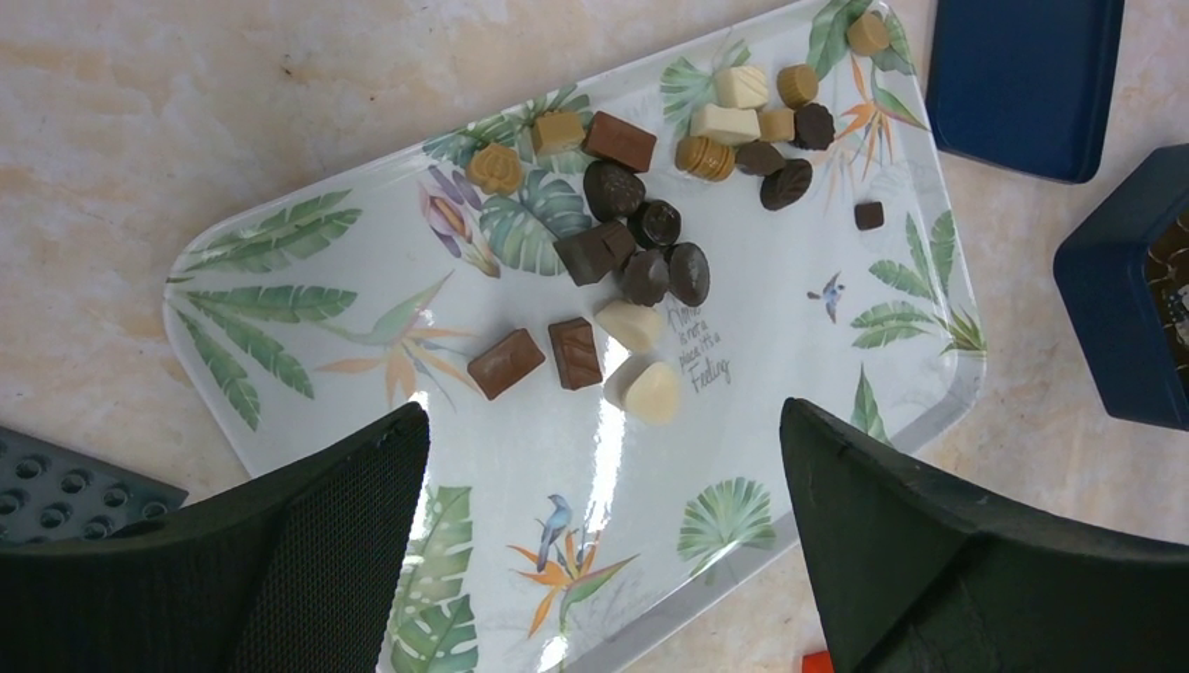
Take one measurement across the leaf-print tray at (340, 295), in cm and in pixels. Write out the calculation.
True size ≈ 30.8 cm
Opposite edges: (507, 110), (702, 609)
Apparent size = √((702 − 507)² + (609 − 110)²) = 536 px
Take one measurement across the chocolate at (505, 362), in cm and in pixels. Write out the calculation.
True size ≈ 3.4 cm
Opposite edges: (477, 383), (533, 343)
Apparent size = √((533 − 477)² + (383 − 343)²) = 69 px
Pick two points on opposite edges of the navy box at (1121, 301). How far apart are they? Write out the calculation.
True size ≈ 20.1 cm
Opposite edges: (1121, 184), (1121, 418)
Apparent size = 418 − 184 = 234 px
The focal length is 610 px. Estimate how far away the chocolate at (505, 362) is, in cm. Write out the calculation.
Distance = focal length × true size / apparent size = 610 × 3.4 / 69 = 30.1 cm
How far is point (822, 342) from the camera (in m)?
0.40
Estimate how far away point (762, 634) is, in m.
0.41
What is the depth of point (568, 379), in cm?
32.2
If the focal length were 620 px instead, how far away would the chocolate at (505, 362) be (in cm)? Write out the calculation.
Distance = focal length × true size / apparent size = 620 × 3.4 / 69 = 30.6 cm
